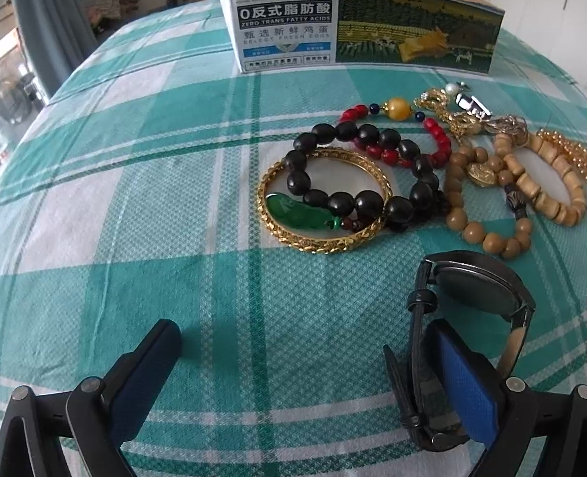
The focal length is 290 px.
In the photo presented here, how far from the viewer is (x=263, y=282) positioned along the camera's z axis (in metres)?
0.12

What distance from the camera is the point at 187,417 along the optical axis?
0.302 ft

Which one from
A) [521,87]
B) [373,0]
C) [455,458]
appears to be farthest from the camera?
[521,87]

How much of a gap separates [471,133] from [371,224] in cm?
12.7

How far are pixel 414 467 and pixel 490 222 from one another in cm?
12.8

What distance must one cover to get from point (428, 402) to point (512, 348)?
0.04 metres

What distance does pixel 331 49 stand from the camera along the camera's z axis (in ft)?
0.70

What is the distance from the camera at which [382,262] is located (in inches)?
4.88

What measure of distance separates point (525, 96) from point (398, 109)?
20.9 centimetres

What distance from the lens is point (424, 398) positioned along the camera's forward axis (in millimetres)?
93

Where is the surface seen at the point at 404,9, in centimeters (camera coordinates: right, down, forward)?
(9.4, -19.6, 17.8)

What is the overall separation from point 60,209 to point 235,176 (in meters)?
0.13

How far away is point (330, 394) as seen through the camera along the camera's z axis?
9.7cm

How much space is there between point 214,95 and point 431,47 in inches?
8.13

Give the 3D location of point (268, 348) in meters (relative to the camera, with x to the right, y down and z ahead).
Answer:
(-0.010, 0.043, 0.107)

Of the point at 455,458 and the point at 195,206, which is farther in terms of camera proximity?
the point at 195,206

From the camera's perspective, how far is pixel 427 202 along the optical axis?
122mm

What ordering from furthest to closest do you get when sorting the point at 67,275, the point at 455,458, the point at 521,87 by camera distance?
the point at 521,87
the point at 67,275
the point at 455,458

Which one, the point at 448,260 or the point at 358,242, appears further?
the point at 358,242

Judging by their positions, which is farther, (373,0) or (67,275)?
(373,0)

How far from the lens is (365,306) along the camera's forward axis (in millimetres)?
115

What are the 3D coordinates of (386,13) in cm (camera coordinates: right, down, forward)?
(7.7, -19.0, 18.3)

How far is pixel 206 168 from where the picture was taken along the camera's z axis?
161 millimetres
